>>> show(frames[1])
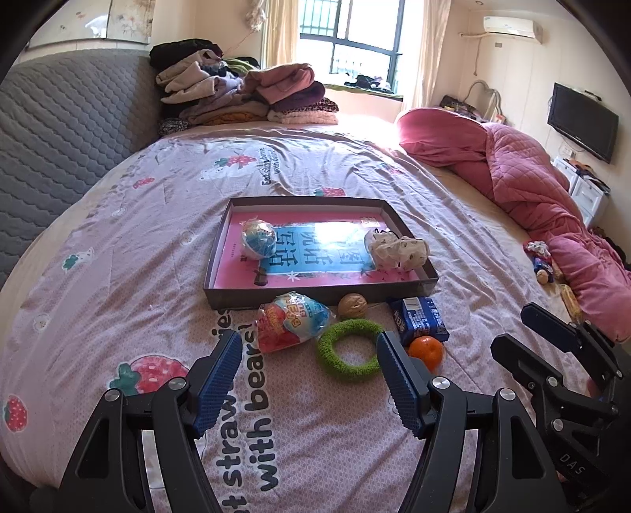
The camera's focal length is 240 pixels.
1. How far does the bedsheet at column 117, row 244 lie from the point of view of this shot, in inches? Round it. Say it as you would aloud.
Thirteen inches.
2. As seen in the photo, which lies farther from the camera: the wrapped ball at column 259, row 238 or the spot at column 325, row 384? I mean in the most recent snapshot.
The wrapped ball at column 259, row 238.
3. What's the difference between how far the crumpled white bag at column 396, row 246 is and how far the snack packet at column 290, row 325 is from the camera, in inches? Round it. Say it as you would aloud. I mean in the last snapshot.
Three inches.
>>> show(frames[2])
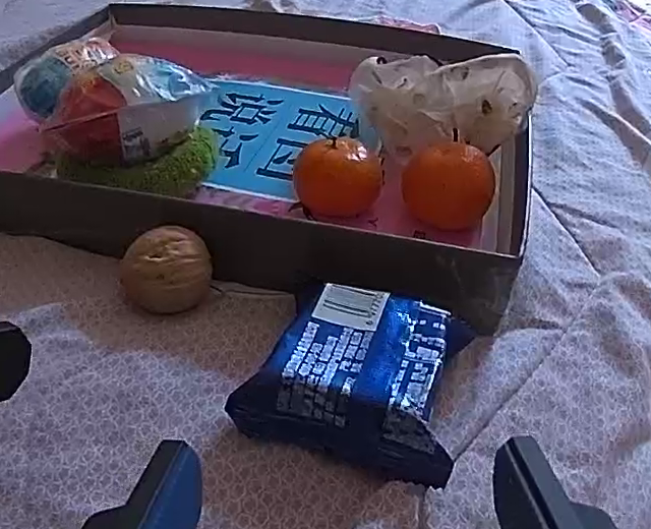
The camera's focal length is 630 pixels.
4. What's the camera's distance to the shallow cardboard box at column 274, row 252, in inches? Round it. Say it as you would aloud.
Nine inches.
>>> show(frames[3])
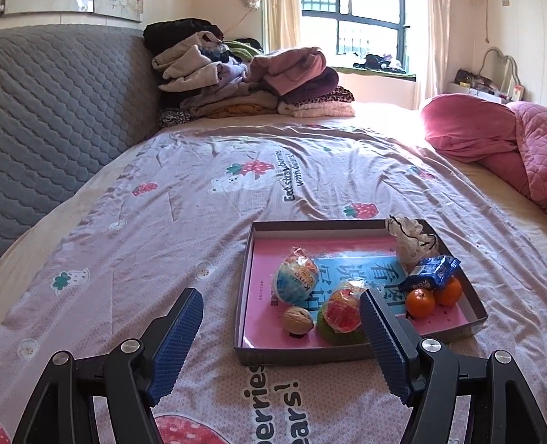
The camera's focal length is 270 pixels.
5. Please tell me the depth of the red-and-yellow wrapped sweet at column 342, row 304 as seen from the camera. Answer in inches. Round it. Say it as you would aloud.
Ten inches.
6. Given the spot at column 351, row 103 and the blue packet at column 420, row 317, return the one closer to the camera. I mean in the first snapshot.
The blue packet at column 420, row 317.
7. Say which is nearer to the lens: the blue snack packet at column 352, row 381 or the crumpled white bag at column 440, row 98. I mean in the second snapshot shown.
The blue snack packet.
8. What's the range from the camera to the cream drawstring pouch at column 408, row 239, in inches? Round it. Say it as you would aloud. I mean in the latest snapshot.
Thirteen inches.
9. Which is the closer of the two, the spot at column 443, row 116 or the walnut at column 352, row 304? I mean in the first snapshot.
The walnut at column 352, row 304.
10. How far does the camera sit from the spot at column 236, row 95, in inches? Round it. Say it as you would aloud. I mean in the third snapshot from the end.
Forty inches.
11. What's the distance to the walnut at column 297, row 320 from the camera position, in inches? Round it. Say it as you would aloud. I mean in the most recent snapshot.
Eleven inches.
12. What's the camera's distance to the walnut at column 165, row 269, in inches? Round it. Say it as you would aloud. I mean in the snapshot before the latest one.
Nine inches.
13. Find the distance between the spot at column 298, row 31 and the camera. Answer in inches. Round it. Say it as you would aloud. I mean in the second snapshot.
Sixteen inches.
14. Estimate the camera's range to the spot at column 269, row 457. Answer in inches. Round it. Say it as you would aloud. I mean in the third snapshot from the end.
Six inches.
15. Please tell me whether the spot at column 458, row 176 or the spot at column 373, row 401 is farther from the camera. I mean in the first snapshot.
The spot at column 458, row 176.
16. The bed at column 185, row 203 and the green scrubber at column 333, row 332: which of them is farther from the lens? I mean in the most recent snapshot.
The bed.
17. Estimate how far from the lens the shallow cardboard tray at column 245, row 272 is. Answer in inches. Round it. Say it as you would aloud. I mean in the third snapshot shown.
Thirteen inches.
